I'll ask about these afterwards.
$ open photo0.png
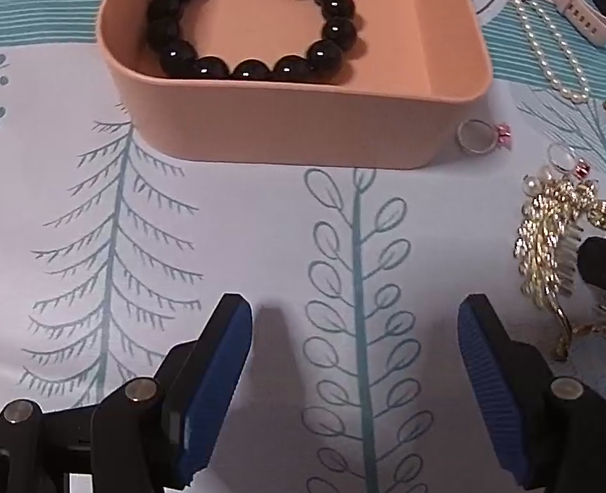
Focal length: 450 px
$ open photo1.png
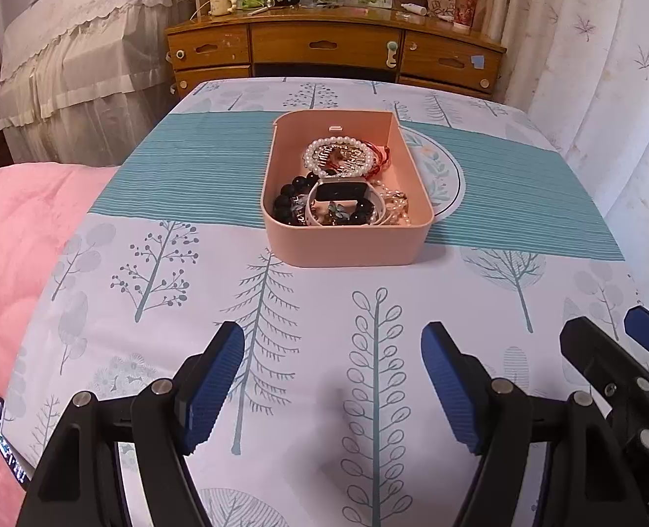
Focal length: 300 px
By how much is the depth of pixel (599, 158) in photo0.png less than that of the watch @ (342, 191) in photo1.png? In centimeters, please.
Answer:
9.0cm
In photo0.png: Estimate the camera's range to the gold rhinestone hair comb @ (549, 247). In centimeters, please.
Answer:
14.8cm
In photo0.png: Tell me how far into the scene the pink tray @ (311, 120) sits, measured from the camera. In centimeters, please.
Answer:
12.3cm
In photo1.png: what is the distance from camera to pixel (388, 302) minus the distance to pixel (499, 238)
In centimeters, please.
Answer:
-3.7cm
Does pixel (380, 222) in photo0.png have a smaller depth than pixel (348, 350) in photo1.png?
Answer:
Yes
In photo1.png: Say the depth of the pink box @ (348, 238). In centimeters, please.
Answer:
20.1cm
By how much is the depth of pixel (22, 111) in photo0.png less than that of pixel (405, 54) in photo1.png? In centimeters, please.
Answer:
60.6cm
